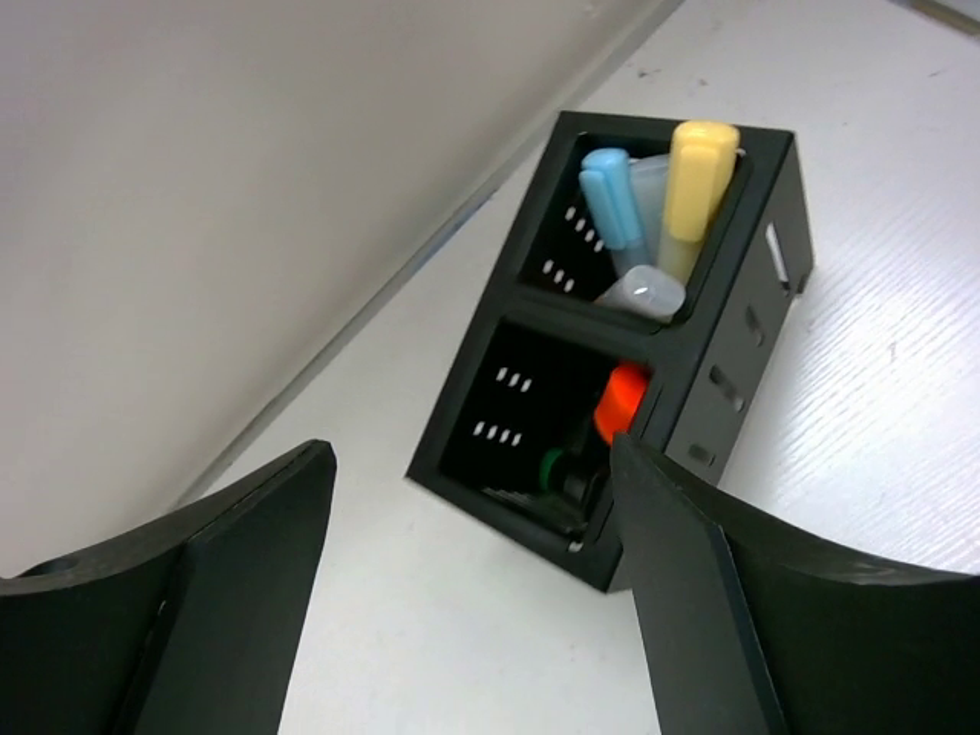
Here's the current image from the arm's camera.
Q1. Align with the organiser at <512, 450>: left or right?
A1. right

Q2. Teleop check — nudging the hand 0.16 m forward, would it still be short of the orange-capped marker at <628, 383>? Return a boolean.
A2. false

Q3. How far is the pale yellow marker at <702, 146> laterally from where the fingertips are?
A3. right: 0.083 m

